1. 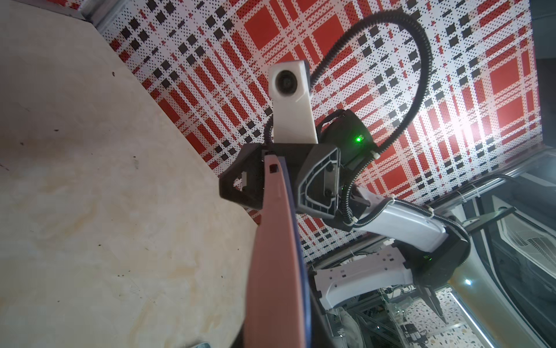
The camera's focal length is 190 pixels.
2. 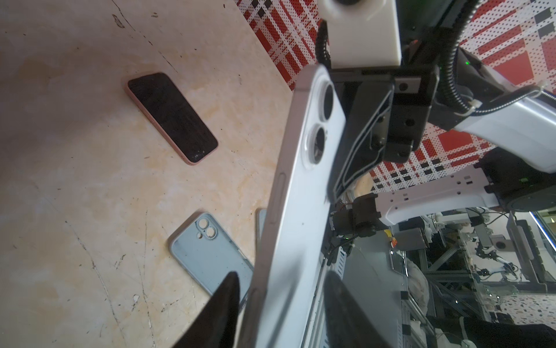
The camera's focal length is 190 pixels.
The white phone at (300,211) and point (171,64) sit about 40.5 cm from each other.
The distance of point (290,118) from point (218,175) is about 31.0 cm.
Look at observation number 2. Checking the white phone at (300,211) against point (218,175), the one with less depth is the white phone at (300,211).
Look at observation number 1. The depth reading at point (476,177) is 68.7 cm.
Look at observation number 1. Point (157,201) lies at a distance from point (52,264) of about 16.4 cm.
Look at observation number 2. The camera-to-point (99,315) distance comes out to 20.7 cm.
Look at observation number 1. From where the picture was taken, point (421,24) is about 50.9 cm away.
